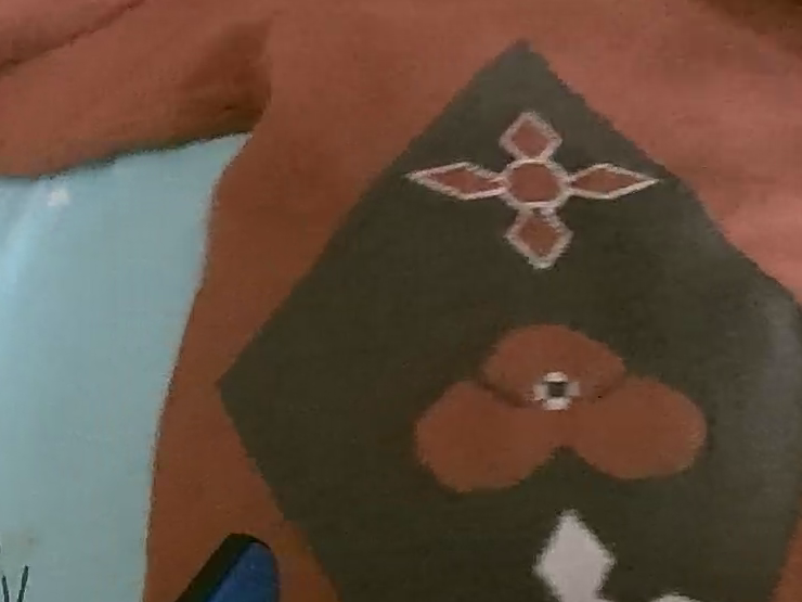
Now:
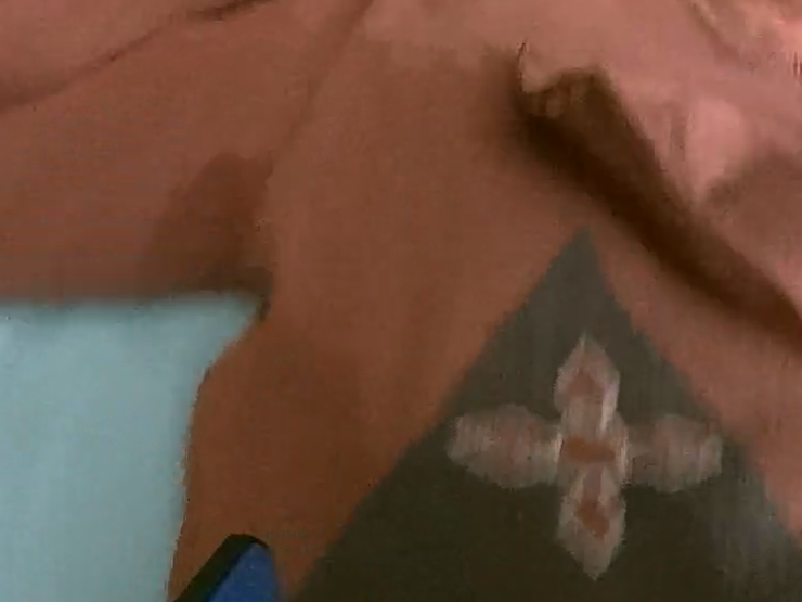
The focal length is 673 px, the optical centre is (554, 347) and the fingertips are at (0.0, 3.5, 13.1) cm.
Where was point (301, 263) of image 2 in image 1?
[289, 94]
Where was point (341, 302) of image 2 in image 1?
[321, 113]
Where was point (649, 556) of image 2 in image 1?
[589, 265]
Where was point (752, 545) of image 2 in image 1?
[694, 252]
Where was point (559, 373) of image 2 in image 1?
[503, 137]
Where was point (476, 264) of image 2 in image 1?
[433, 70]
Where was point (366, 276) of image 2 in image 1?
[341, 88]
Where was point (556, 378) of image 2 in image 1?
[500, 140]
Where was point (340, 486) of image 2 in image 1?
[315, 233]
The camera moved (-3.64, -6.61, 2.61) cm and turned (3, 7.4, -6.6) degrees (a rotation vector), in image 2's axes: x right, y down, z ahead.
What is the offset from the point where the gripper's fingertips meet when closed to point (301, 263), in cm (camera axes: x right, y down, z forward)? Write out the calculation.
Same point in image 1: (289, 94)
Lens distortion: too large to triangulate
Depth by eye ≈ 15.9 cm
Right of the camera ≈ -6.3 cm
Down from the camera ≈ -2.1 cm
Offset = (right, down, depth) - fingertips = (-6.3, -2.1, 15.9) - (0.0, 3.5, 13.1) = (-6.3, -5.6, 2.8) cm
Between the fingers? no
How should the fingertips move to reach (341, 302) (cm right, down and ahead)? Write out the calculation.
Same point in image 1: (321, 113)
Lens distortion: too large to triangulate
Depth by eye ≈ 16.2 cm
Right of the camera ≈ -5.3 cm
Down from the camera ≈ -1.1 cm
Offset = (right, down, depth) - fingertips = (-5.3, -1.1, 16.2) - (0.0, 3.5, 13.1) = (-5.3, -4.6, 3.1) cm
Between the fingers? no
